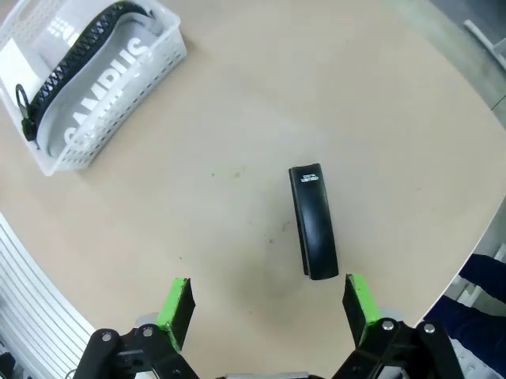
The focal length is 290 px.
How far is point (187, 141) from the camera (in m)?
0.313
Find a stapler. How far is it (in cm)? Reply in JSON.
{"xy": [314, 221], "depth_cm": 26.4}
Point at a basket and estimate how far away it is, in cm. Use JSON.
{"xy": [150, 66], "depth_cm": 27.3}
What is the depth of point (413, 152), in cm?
29.6
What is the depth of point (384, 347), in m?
0.090
